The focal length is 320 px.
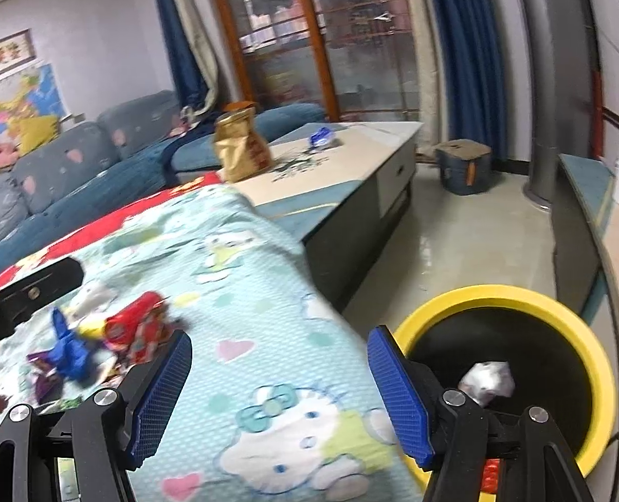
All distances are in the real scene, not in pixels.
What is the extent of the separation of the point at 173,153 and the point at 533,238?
2.26 meters

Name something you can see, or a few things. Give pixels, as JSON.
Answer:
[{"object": "bin", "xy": [584, 342]}]

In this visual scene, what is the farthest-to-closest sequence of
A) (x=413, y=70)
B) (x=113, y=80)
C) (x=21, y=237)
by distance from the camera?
(x=113, y=80) → (x=413, y=70) → (x=21, y=237)

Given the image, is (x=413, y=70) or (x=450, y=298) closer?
(x=450, y=298)

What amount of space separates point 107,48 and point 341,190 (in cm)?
316.9

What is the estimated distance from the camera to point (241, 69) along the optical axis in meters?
2.47

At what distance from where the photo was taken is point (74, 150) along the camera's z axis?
2009 millimetres

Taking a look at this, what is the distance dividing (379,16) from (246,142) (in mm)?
1689

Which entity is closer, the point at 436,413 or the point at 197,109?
the point at 436,413

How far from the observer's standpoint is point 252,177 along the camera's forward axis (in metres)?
1.13

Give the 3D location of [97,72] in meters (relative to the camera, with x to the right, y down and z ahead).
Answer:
(-2.039, -1.819, 2.251)

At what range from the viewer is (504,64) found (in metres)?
1.38

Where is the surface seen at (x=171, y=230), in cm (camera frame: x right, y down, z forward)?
(-23.6, -3.7, 50.8)

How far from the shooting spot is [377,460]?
179 mm

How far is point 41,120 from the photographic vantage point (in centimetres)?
185.9

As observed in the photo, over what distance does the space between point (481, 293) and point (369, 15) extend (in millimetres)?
2321

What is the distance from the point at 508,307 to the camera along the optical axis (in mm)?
334

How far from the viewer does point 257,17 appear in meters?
2.18
